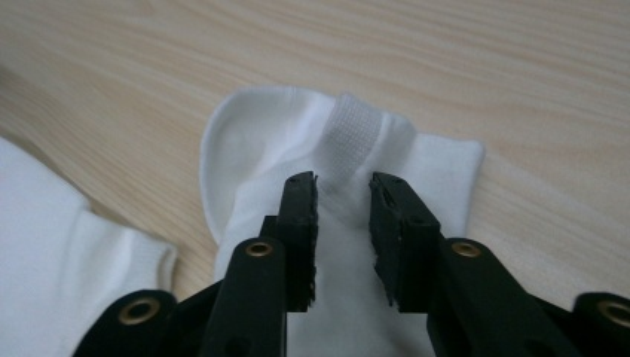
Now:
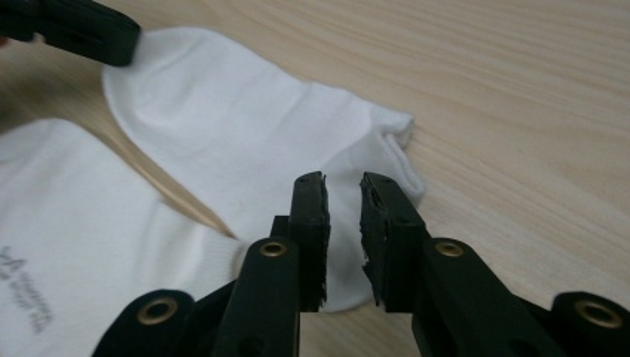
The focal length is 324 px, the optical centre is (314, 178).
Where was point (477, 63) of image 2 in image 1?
[413, 43]
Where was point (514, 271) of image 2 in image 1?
hidden
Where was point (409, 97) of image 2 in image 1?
[345, 82]
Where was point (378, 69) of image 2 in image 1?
[314, 54]
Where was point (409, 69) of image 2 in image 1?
[345, 53]
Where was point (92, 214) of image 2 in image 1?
[13, 227]
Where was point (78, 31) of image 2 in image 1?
moved
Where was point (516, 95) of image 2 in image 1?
[450, 74]
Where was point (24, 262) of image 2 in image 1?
out of view
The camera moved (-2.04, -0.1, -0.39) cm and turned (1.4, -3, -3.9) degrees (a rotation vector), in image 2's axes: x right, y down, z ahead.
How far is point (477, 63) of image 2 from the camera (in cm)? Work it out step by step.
In image 1: (413, 43)
Lens distortion: small
Without the rotation = (413, 43) rotated by (-1.4, 3, 3.9) degrees = (440, 57)
Disparity in x = 440 - 477 = -37 px
Pixels from centre = 440 - 314 = 126 px
Depth = (focal length * move right - pixels from centre * move ahead) / disparity = (324 * (-2.04) - 126 * (-0.39)) / (-37) = (-660.96 - (-49.14)) / (-37) = -611.82 / (-37) = 16.5 cm
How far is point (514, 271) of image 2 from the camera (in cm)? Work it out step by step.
In image 1: hidden, so can't triangulate
Estimated depth ≈ 11.2 cm
